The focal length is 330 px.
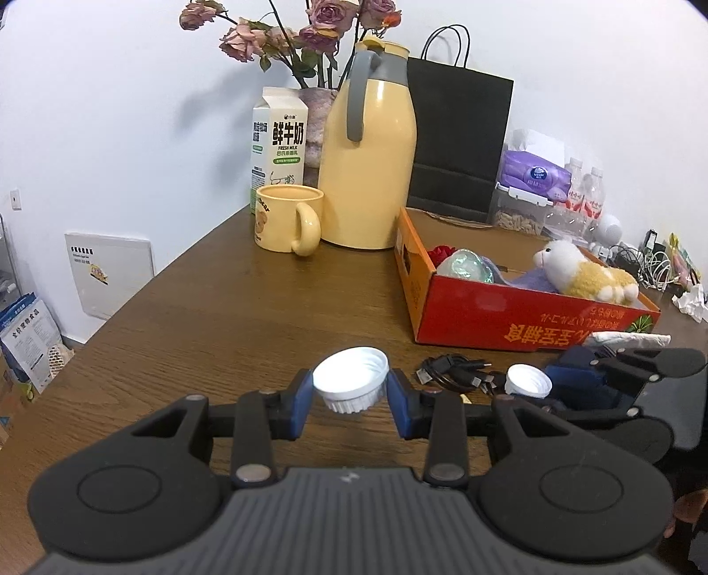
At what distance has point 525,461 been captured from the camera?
5.7 cm

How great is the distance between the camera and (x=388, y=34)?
51.9 cm

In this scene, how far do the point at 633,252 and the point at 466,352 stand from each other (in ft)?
2.264

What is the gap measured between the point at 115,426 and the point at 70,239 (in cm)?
106.0

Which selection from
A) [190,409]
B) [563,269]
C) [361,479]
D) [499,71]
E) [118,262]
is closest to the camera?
[361,479]

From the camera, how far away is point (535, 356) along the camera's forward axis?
29.8cm

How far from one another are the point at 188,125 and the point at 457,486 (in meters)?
0.842

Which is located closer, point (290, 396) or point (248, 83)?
point (290, 396)

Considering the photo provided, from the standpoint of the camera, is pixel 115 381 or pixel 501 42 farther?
pixel 501 42

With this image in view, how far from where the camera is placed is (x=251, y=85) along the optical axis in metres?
0.595

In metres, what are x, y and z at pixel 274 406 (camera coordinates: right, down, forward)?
(-0.025, 0.036, 0.102)

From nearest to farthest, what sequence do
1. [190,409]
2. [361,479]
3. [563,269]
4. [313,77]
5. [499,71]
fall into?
[361,479] < [190,409] < [563,269] < [313,77] < [499,71]

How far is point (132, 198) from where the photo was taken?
0.739 meters

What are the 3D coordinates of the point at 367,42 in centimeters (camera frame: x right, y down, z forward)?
(2.1, -33.1, 33.9)

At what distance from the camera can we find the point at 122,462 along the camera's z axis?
2.04 inches

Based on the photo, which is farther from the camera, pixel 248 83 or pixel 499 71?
pixel 248 83

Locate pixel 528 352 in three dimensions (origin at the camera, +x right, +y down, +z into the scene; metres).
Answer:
(0.183, 0.059, 0.303)

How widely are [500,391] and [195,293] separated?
0.317 meters

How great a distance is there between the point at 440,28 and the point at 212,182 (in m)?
0.622

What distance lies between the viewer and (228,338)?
10.88 inches

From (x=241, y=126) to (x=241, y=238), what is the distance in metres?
0.345

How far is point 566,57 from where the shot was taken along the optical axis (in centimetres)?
47.5

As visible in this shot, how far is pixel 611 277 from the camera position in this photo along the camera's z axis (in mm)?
276
